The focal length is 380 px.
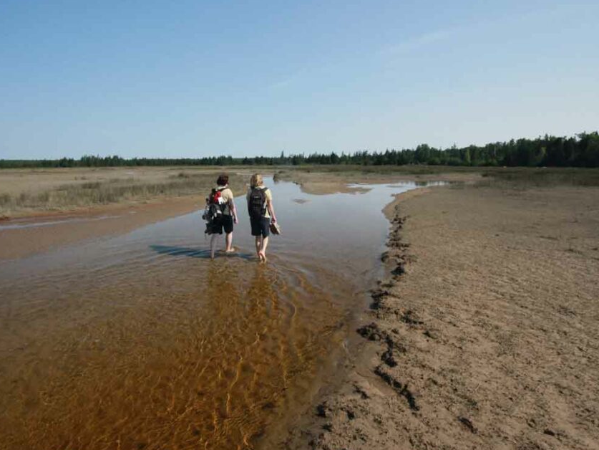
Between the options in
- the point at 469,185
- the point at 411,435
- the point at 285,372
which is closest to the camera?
the point at 411,435

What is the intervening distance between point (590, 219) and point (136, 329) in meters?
17.5

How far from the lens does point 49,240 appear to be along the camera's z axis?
1368cm

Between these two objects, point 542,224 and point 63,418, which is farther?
point 542,224

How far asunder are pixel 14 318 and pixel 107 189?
27421 millimetres

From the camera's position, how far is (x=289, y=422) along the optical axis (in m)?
3.88

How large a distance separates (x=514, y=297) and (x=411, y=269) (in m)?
2.50

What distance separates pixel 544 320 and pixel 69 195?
29722 mm

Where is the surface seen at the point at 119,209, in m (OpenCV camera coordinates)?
(-11.59, -0.99, 23.78)

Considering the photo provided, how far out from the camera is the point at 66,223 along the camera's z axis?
1775 centimetres

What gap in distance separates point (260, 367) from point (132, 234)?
38.3 feet

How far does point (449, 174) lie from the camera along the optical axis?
67604mm

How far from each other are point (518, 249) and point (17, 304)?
12197 mm

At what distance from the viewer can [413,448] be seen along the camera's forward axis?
3.37 m

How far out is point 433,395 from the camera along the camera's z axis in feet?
13.6

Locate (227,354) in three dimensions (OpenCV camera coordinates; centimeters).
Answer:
(-104, 184, 538)

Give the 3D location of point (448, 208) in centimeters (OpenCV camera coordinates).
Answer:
(806, -88, 2118)

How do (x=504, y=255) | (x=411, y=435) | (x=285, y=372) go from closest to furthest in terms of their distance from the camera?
(x=411, y=435) < (x=285, y=372) < (x=504, y=255)

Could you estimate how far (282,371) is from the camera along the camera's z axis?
16.2 feet

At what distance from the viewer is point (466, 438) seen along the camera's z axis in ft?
11.3

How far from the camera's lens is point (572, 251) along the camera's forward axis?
10.5 metres

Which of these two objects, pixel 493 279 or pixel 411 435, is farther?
pixel 493 279

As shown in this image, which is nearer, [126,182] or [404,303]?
[404,303]
